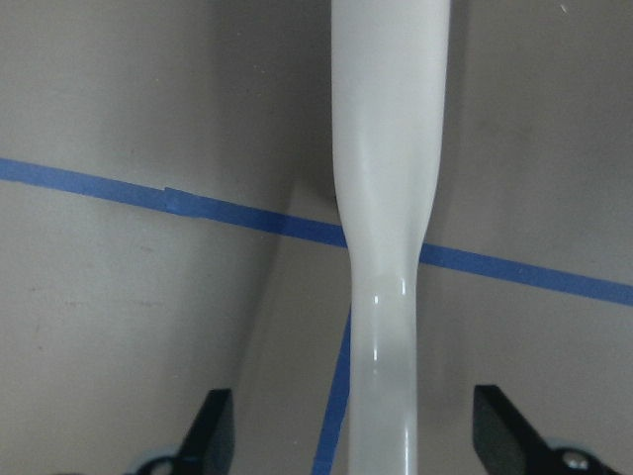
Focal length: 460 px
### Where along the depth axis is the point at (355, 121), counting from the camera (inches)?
Depth: 6.0 in.

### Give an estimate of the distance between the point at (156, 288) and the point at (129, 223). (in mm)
~34 mm

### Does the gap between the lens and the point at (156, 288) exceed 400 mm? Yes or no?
no

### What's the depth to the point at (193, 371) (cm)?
Estimated at 23.0 cm.

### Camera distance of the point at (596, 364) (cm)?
That's 23.0 cm.

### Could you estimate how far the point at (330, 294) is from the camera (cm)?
22.2 cm.

